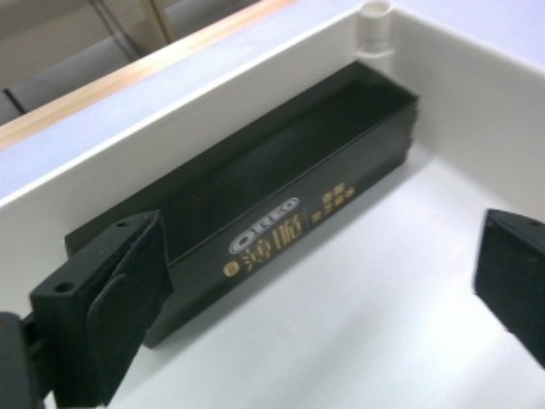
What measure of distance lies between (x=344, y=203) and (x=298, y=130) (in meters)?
0.053

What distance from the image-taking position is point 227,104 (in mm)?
190

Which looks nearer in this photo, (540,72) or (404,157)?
(540,72)

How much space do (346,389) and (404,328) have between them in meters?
0.041

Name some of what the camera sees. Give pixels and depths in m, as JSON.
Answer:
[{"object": "long black box", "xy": [264, 205], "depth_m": 0.172}, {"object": "tray", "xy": [476, 128], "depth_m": 0.194}]

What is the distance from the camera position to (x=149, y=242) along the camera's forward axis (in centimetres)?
9.0

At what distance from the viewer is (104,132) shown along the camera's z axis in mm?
306

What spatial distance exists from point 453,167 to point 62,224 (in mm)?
218

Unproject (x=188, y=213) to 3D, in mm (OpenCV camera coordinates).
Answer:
(-39, 4, 174)

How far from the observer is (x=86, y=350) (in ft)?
0.218

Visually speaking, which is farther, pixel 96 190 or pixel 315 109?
pixel 315 109

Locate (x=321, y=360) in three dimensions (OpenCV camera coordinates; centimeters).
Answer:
(2.4, 7.6, 17.9)

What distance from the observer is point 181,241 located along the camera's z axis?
0.545 feet

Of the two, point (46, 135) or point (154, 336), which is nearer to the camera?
point (154, 336)

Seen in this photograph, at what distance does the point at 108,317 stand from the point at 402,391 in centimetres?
14.5

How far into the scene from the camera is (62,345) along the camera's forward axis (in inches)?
2.61

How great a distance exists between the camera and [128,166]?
180 millimetres

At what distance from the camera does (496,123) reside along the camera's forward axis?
182 millimetres
